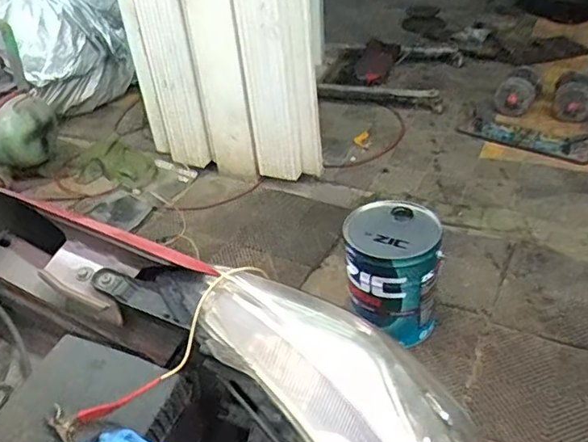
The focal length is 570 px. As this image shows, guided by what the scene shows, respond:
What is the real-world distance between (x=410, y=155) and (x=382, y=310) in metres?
1.064

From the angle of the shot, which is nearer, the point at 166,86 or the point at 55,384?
the point at 55,384

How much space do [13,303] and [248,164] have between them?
6.601 feet

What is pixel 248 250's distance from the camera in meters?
2.277

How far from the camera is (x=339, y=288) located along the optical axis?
215.6 centimetres

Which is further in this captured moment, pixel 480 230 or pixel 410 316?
pixel 480 230

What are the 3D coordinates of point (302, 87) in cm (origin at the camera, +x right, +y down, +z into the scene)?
(3.2, -53.5, 228.0)

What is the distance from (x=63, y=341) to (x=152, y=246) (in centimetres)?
13.8

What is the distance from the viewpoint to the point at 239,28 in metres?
2.204

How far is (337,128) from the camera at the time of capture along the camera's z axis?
9.206ft

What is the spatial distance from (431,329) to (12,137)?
206.4 centimetres

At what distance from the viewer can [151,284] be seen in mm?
616

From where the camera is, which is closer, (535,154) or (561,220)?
(561,220)

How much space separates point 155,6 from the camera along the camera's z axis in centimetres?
232.2

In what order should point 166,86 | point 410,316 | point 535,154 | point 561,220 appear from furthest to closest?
point 166,86, point 535,154, point 561,220, point 410,316

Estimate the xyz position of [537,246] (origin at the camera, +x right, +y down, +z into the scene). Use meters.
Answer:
(0.840, 0.088, 1.999)

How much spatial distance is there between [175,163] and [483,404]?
5.938 feet

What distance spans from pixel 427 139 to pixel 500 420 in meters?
1.421

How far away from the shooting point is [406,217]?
5.593 feet

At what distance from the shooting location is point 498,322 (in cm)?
181.1

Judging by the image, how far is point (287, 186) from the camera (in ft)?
8.726

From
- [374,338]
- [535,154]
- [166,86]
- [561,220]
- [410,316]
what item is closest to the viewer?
[374,338]

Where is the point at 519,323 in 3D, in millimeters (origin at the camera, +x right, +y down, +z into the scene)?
(692, 314, 1782)
